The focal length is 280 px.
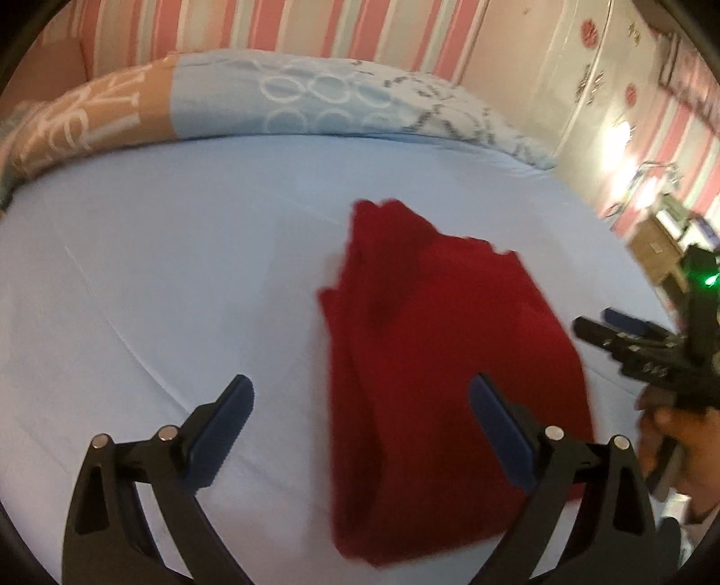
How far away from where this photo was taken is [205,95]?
372mm

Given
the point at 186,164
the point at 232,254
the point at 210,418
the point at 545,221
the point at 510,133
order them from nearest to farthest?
the point at 210,418
the point at 232,254
the point at 186,164
the point at 545,221
the point at 510,133

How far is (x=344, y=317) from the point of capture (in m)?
0.215

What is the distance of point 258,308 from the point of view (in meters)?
0.227

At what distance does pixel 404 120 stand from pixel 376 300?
1.748 ft

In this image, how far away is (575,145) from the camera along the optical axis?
1120mm

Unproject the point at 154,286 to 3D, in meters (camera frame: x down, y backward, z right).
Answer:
(-0.009, -0.213, -0.198)

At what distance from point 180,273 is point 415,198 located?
34.2 centimetres

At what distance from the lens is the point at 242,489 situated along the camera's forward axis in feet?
0.442

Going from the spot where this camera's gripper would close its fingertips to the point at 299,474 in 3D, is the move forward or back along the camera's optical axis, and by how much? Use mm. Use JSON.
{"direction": "forward", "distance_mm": 21}

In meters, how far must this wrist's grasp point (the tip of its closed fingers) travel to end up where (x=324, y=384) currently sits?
0.080

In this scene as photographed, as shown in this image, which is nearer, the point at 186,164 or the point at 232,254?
the point at 232,254

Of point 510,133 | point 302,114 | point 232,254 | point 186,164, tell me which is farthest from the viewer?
point 510,133

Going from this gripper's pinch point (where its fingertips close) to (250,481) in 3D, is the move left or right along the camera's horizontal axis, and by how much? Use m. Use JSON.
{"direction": "left", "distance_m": 0.071}

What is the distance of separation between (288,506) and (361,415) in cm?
8.1

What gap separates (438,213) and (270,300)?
0.940 feet

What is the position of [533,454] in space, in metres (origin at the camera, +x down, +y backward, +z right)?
(0.046, -0.059, 0.051)

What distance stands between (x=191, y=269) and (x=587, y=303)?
576 millimetres

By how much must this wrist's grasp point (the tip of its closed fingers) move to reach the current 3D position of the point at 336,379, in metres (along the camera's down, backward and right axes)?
(0.025, -0.060, -0.016)

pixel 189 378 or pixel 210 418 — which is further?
pixel 189 378

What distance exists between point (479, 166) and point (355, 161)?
357 mm

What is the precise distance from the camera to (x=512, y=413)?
0.254 feet

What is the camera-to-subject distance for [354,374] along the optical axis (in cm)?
18.9

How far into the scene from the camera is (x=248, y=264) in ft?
0.839

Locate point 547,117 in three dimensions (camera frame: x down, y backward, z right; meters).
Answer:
(-0.918, -0.957, 0.965)

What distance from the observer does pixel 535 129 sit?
102.1 cm

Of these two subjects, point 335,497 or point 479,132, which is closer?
point 335,497
